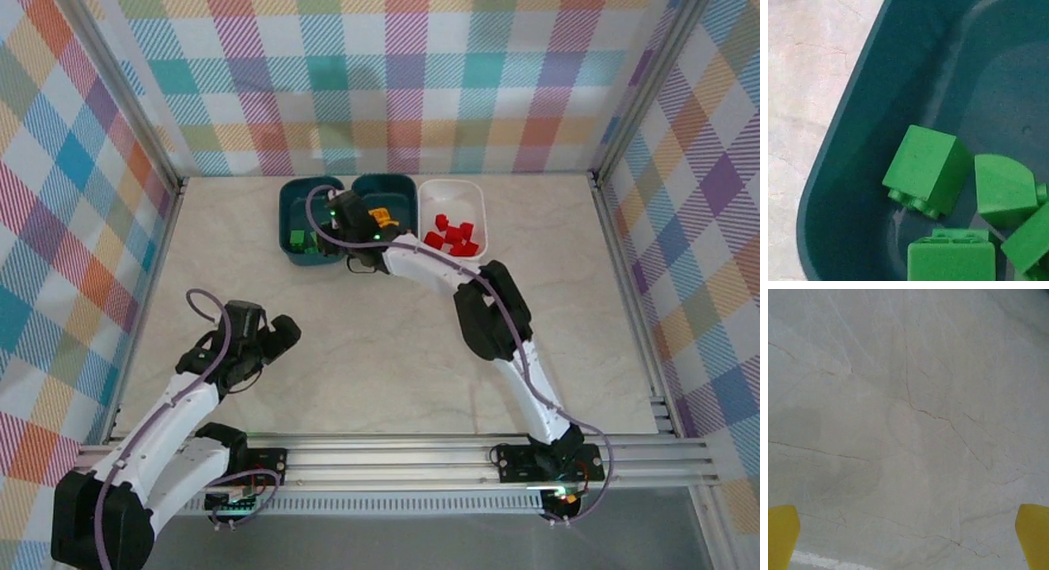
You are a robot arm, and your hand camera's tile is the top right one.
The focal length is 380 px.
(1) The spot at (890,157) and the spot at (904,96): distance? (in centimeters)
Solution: 4.0
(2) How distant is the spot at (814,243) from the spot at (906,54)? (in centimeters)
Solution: 12.6
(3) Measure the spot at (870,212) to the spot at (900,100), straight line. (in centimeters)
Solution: 7.2
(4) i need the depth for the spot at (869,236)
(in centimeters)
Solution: 22.3
